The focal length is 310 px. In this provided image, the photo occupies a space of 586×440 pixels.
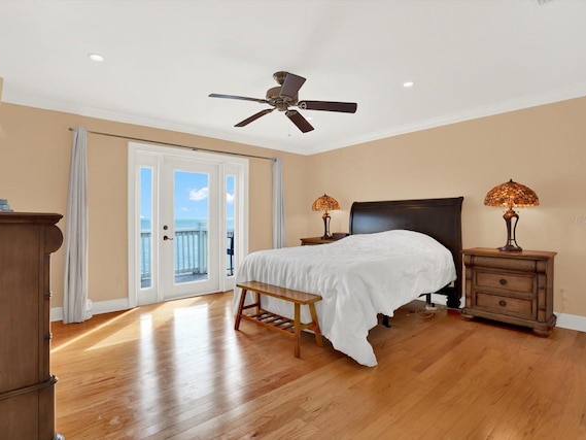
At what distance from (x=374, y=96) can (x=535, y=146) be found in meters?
1.92

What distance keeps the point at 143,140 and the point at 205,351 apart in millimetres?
2941

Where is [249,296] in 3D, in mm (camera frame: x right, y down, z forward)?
(-556, 968, 3919)

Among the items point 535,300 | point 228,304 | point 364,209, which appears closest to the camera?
point 535,300

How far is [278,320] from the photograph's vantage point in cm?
338

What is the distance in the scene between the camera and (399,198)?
475 cm

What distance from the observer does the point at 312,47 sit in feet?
8.14

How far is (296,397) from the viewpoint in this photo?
2070 millimetres

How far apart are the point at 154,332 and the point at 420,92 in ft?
12.6

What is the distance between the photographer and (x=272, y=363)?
8.34ft

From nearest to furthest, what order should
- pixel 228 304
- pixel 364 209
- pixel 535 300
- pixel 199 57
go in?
pixel 199 57
pixel 535 300
pixel 228 304
pixel 364 209

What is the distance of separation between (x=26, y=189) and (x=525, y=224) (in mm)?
5686

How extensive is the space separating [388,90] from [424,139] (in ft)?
4.69

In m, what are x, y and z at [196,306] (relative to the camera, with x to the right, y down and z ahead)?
(-1.32, 1.17, 4.15)

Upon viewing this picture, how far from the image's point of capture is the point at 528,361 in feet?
8.66

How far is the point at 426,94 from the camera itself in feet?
11.5

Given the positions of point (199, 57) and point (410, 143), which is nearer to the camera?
point (199, 57)

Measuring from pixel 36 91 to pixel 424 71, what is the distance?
3983 millimetres

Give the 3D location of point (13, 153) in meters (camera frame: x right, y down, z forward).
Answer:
(-3.06, -0.73, 3.28)

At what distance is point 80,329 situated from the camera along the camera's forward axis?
3.27m

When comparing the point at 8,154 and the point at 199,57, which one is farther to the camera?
the point at 8,154

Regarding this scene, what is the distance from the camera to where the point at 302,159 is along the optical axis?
20.1 ft
